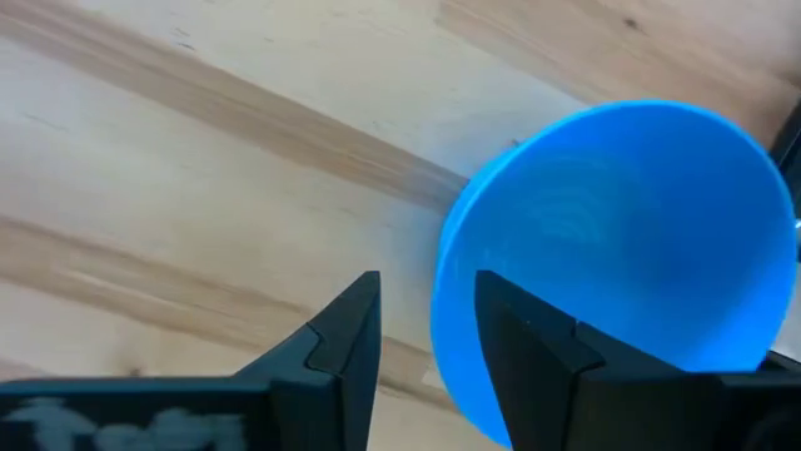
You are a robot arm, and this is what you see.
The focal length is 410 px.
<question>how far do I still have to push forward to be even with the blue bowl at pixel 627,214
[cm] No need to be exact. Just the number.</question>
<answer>5</answer>
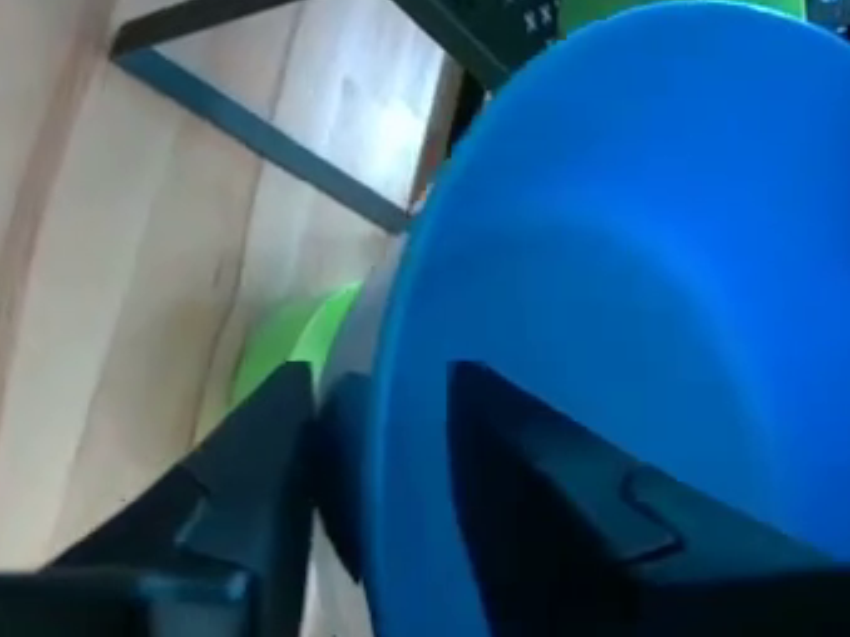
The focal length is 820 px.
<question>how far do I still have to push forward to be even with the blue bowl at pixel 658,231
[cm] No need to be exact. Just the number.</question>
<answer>4</answer>
